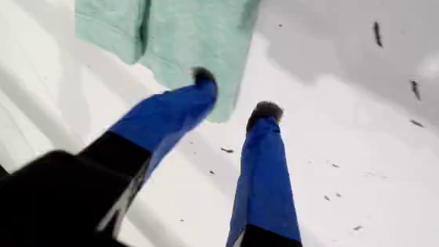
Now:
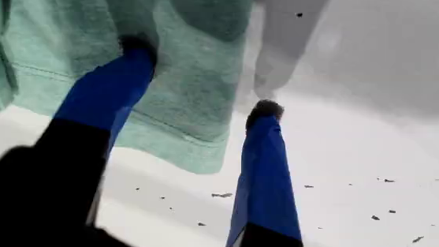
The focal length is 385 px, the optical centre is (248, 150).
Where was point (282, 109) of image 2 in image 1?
moved
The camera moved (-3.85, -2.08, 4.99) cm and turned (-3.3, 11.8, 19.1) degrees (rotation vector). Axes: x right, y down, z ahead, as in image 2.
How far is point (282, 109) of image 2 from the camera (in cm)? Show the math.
Same point in image 1: it moved, so can't triangulate
Depth ≈ 14.1 cm
